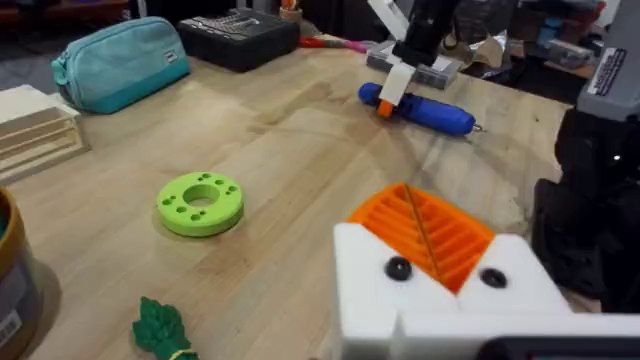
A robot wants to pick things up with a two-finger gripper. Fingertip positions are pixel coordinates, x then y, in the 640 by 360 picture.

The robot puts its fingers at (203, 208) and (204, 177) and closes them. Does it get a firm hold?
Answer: Yes

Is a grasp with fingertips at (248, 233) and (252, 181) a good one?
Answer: No

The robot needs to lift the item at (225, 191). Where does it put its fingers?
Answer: [[178, 250], [202, 202]]

